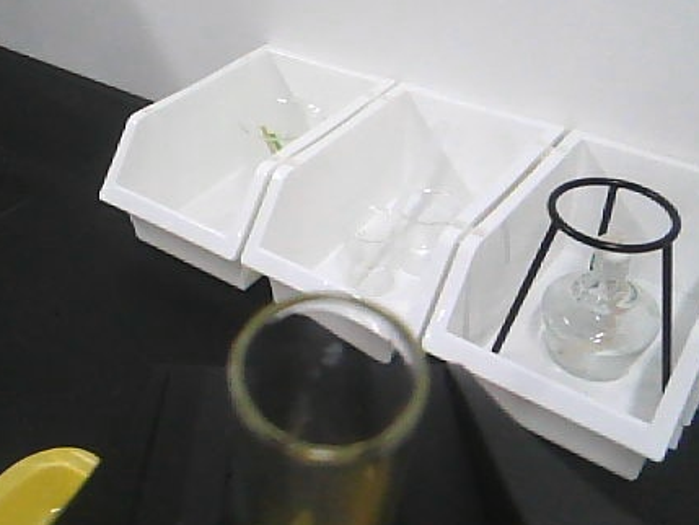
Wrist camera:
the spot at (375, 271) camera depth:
27.2 in
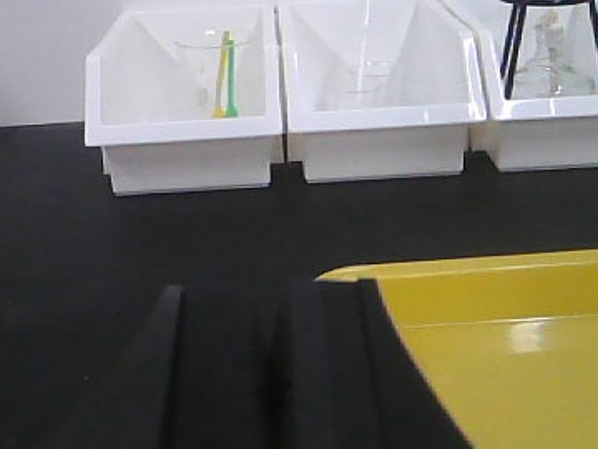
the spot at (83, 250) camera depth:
23.3 in
